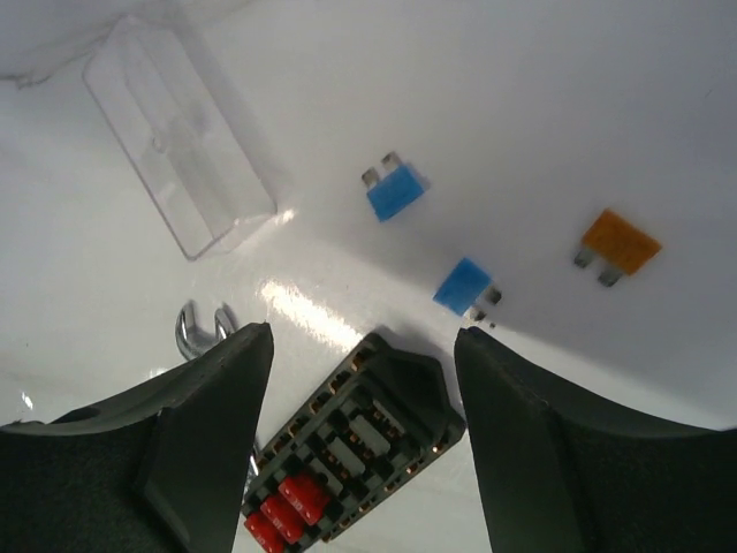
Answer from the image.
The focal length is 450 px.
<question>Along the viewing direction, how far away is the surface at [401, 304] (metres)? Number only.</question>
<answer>0.175</answer>
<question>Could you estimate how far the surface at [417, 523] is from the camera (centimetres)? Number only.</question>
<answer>19.6</answer>
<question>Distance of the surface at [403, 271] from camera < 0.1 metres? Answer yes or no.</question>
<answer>No.</answer>
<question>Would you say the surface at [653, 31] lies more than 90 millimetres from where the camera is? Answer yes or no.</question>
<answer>Yes.</answer>
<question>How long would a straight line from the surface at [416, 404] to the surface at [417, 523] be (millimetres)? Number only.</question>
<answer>69</answer>
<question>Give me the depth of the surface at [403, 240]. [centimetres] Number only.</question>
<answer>16.8</answer>
